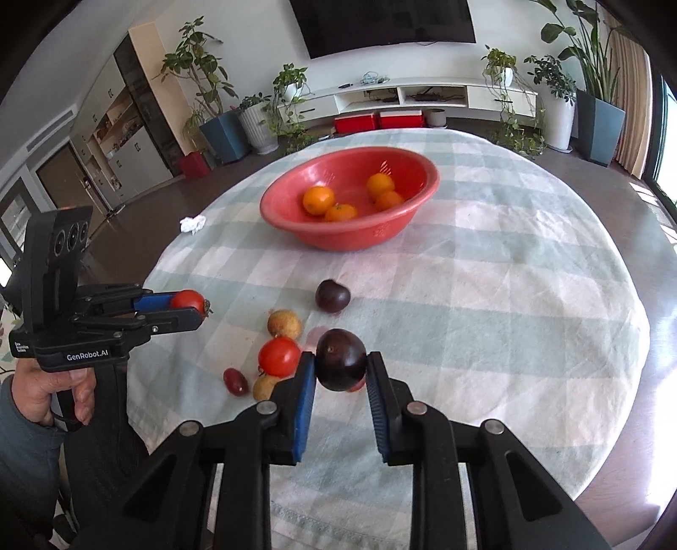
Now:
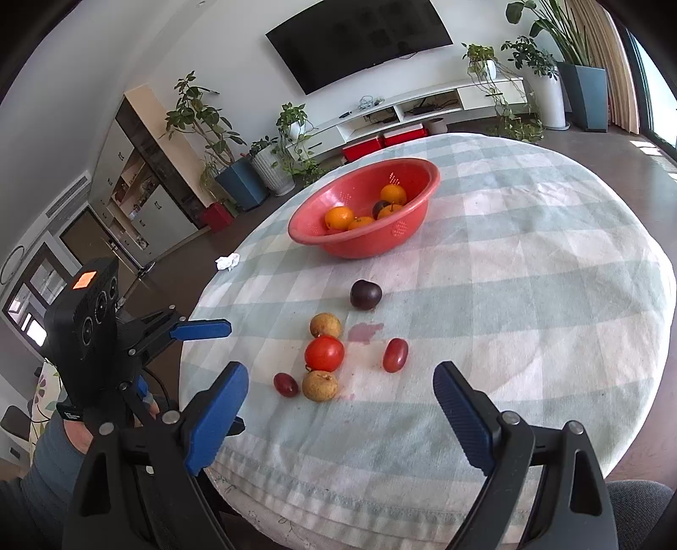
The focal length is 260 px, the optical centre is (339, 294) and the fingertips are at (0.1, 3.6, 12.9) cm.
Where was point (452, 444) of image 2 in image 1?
[401, 477]
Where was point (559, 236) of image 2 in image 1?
[550, 275]
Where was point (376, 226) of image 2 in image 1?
[357, 225]
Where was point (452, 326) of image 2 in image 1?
[421, 351]
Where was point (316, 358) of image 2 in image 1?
[270, 362]
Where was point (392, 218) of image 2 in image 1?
[376, 219]
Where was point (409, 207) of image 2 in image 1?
[398, 210]
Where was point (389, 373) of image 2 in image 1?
[347, 391]
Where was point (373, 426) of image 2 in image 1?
[323, 445]
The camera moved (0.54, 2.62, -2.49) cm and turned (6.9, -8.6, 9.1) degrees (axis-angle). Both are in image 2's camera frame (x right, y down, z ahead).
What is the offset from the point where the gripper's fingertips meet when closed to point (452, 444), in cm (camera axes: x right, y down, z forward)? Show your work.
In image 1: (401, 477)
Lens distortion: too large to triangulate
Depth by eye ≈ 13.1 cm
Right of the camera ≈ 7.0 cm
Down from the camera ≈ 9.4 cm
Offset = (right, down, depth) − fingertips = (7.0, 9.4, 13.1) − (0.1, 3.6, 12.9) = (6.9, 5.8, 0.2) cm
Between the fingers? no
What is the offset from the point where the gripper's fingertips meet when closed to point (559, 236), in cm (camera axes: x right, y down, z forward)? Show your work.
In image 1: (550, 275)
Lens distortion: too large to triangulate
Depth by eye ≈ 18.2 cm
Right of the camera ≈ 21.6 cm
Down from the camera ≈ -5.7 cm
Offset = (right, down, depth) − fingertips = (21.6, -5.7, 18.2) − (0.1, 3.6, 12.9) = (21.5, -9.3, 5.3) cm
Between the fingers? no
